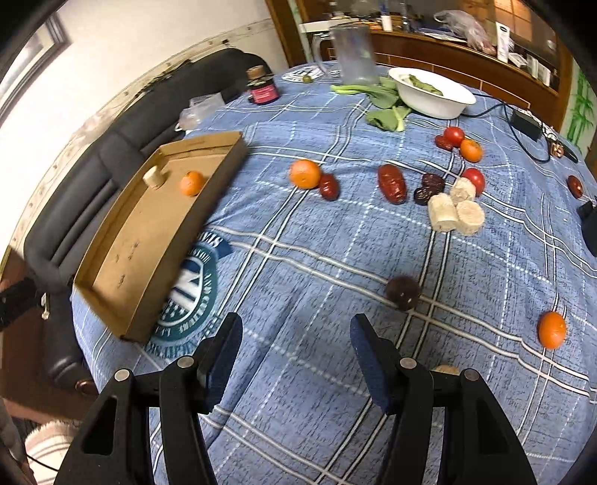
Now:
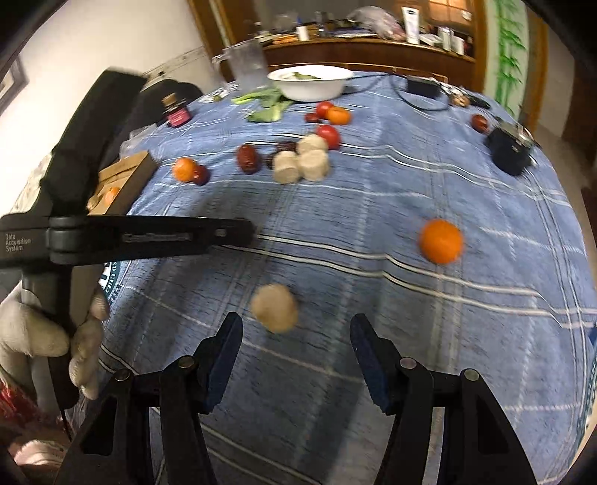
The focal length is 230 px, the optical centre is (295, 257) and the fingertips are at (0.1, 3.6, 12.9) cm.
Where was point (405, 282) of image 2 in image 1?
[525, 362]
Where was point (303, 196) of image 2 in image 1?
[457, 254]
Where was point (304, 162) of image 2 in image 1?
[464, 217]
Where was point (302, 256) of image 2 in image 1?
[460, 329]
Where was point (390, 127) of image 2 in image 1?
[523, 185]
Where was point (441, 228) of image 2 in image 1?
[558, 322]
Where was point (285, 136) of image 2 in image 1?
[424, 162]
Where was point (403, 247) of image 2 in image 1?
[528, 329]
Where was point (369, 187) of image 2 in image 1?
[510, 257]
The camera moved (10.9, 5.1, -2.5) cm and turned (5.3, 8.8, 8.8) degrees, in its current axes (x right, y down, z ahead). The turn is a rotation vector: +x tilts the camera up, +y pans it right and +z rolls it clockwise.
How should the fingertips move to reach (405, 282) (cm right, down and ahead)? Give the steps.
In image 1: (525, 362)
Lens distortion: too large to triangulate
Depth ~ 14.7 cm
Right of the camera ~ 7.7 cm
Down from the camera ~ 1.7 cm
Offset = (right, down, depth) - fingertips = (7.7, 1.7, 14.7) - (0.1, 3.6, 12.9) = (7.6, -1.9, 1.8) cm
Between the fingers? no
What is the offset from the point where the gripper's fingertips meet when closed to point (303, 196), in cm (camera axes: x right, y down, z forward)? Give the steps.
In image 1: (457, 254)
Lens distortion: too large to triangulate
Depth ~ 21.2 cm
Right of the camera = (x - centre x) * depth / focal length = (303 - 295) * 21.2 / 230 = 0.7 cm
Down from the camera = (y - centre y) * depth / focal length = (196 - 257) * 21.2 / 230 = -5.6 cm
Offset = (right, down, depth) - fingertips = (0.7, -5.6, 21.2) - (0.1, 3.6, 12.9) = (0.6, -9.2, 8.3) cm
Between the fingers? no
